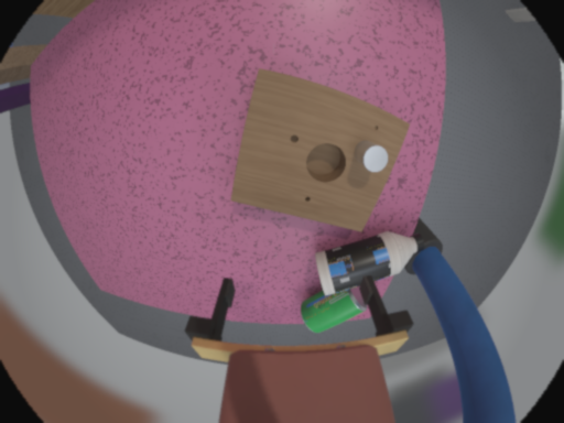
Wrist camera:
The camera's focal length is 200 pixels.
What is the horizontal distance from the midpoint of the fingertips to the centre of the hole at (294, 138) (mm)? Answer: 79 mm.
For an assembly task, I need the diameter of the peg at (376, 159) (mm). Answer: 26 mm.
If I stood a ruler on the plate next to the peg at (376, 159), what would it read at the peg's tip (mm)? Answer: 29 mm.
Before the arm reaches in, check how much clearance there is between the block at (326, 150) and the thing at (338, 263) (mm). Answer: 26 mm.
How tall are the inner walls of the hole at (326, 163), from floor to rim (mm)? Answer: 26 mm.
